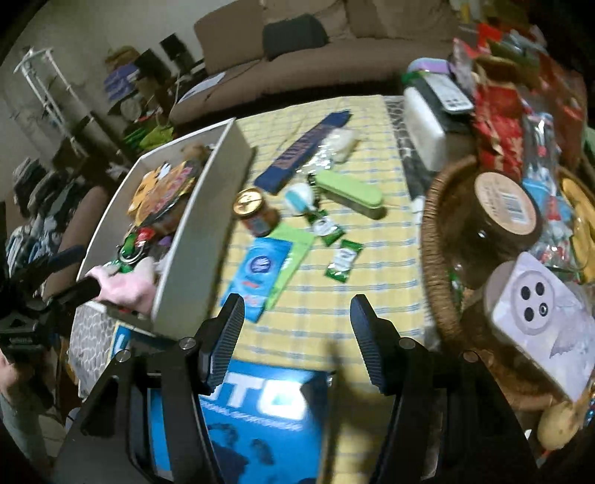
The blue box at pixel (257, 417) is less than 10 cm from camera, true? (yes/no)
Answer: No.
Estimate how far from the lens the spot at (234, 238) is. In cm, please. Tell me briefly.
Answer: 37.9 cm or so.
Estimate the distance from the camera to the green case at pixel (351, 194). In cm, please. Tell me briefly.
Answer: I'd say 30.9 cm.
Between the wicker basket at pixel (435, 238) and the table at pixel (372, 283), what's closest to the camera? Tell me briefly.
Answer: The wicker basket is nearer the lens.
Find the real distance, not the image one, between the gold-lidded jar at pixel (255, 214) and the wicker basket at pixel (435, 238). In cm, please. Tell me briefly.
Answer: Roughly 23.7 cm in a straight line.
Which is closest to the camera between the long dark blue bar at pixel (305, 149) and the gold-lidded jar at pixel (255, 214)? Tell me briefly.
Answer: Going with the gold-lidded jar.
